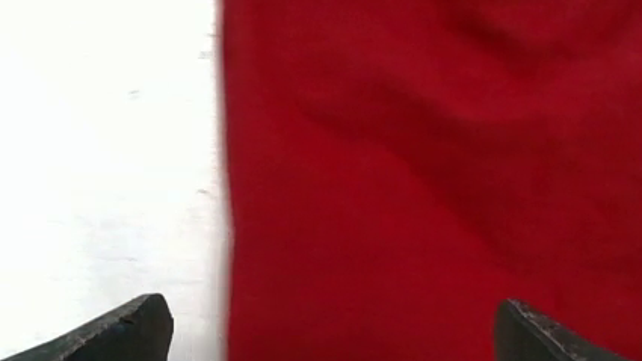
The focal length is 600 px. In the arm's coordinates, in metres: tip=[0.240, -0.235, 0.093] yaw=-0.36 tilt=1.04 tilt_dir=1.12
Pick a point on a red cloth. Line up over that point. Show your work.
Red cloth: pixel (527, 88)
Going straight down, the gripper lands at: (307, 318)
Offset right in the image: about 0.087 m
Offset up in the image: about 0.093 m
Image right, in the arm's axes = (cos(yaw), sin(yaw)) = (cos(-0.36), sin(-0.36)) = (0.936, -0.352)
Image up, in the arm's axes = (-sin(yaw), cos(yaw)) = (0.352, 0.936)
Move = offset right * image right + offset up * image up = 0.087 * (0.936, -0.352) + 0.093 * (0.352, 0.936) = (0.114, 0.056) m
Target = tip + move = (0.240, -0.235) + (0.114, 0.056) = (0.354, -0.179) m
Distance to move = sqrt(0.114^2 + 0.056^2) = 0.127 m
Lined up before the move (within 0.02 m)? 0.127 >= 0.02, so no
